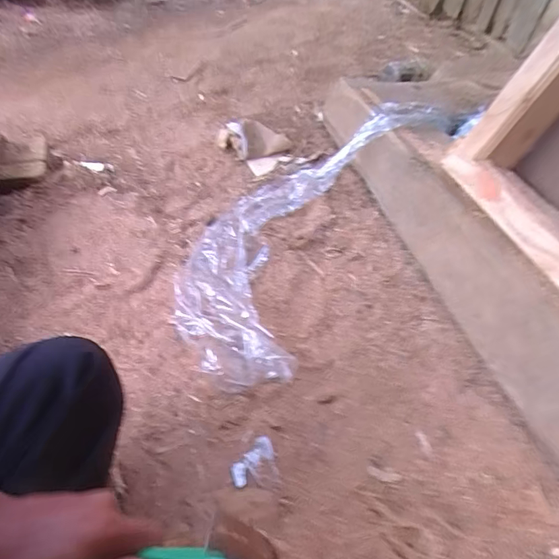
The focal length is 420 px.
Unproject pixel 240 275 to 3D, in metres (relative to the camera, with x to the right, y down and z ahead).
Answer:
(-0.071, -0.007, 0.750)

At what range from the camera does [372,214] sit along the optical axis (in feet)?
2.904

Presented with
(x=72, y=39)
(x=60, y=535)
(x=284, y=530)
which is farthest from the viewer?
(x=72, y=39)

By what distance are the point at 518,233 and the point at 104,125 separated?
0.922 m

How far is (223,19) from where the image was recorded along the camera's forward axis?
1.590 m

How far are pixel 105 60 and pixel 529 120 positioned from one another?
114.0cm

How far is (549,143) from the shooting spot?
0.676 metres

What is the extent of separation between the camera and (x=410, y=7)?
1.723 metres

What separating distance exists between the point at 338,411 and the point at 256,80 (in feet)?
3.325

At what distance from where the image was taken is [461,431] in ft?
1.983

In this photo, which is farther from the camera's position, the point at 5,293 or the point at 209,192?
the point at 209,192

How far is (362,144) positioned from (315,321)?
406 millimetres

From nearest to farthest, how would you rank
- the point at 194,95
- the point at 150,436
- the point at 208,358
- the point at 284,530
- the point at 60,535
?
the point at 60,535 → the point at 284,530 → the point at 150,436 → the point at 208,358 → the point at 194,95

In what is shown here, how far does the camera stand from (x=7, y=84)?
44.71 inches

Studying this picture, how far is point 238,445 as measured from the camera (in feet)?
1.896

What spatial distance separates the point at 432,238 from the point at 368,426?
13.99 inches

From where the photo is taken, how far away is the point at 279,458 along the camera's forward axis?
1.877ft

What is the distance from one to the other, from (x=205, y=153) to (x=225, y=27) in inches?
31.45

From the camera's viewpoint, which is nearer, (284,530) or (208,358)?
(284,530)

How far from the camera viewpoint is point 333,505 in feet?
1.765

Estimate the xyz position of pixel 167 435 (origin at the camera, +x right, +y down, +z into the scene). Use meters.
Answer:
(-0.155, 0.215, 0.576)

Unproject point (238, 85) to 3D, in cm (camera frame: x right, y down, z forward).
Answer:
(-11.8, -56.1, 120.4)

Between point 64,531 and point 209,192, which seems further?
point 209,192
